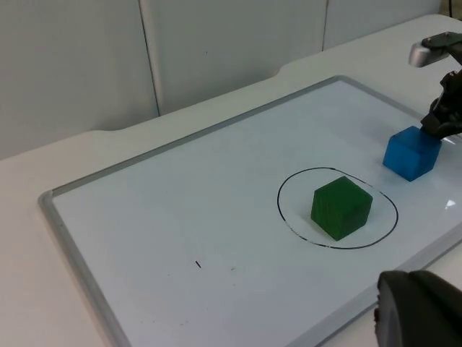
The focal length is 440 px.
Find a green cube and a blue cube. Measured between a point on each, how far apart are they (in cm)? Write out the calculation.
Green cube: at (341, 209), depth ≈ 49.8 cm
Blue cube: at (413, 151), depth ≈ 58.7 cm
Offset across the image ≈ 13.6 cm
Depth offset = 58.7 − 49.8 = 8.9 cm
Straight-line distance = √(offset across the image² + depth offset²) = √(13.6² + 8.9²) = 16.3 cm
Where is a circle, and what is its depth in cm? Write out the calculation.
Position in the image: (294, 202)
Opposite edges: (279, 187), (390, 233)
Size in the image = √((390 − 279)² + (233 − 187)²) = 120 px
Real size ≈ 15.3 cm
Depth = focal length × real size ÷ size in the image = 440 × 15.3 ÷ 120 = 56.1 cm
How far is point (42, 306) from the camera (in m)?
0.477
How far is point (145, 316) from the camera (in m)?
0.460
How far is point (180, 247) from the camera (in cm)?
52.9
